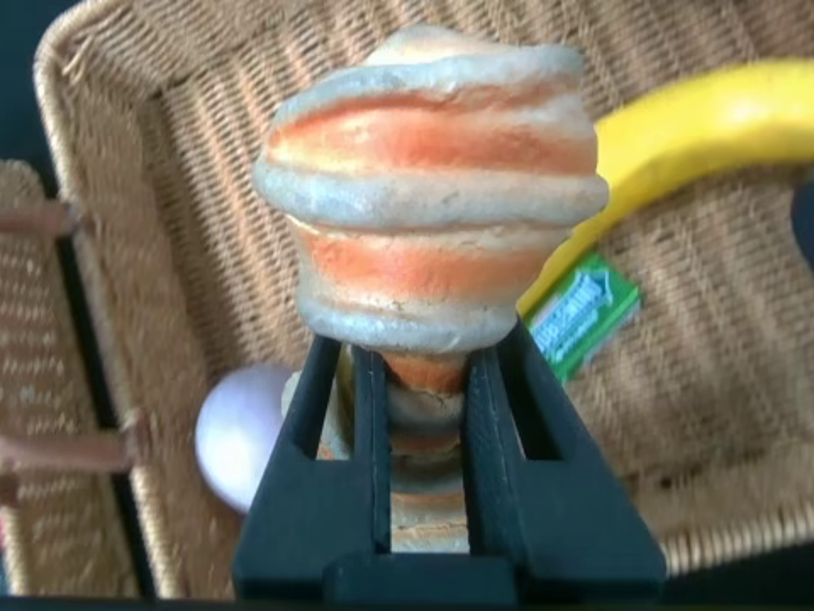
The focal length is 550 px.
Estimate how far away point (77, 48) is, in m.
0.273
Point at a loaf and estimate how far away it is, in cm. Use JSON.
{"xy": [428, 196], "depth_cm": 8.1}
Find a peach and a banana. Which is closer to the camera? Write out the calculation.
Peach: at (241, 445), depth ≈ 22.1 cm
Banana: at (733, 128), depth ≈ 19.5 cm
Compare the depths: 19.5 < 22.1
Closer: banana
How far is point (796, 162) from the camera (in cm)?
20.0
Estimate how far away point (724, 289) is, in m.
0.228
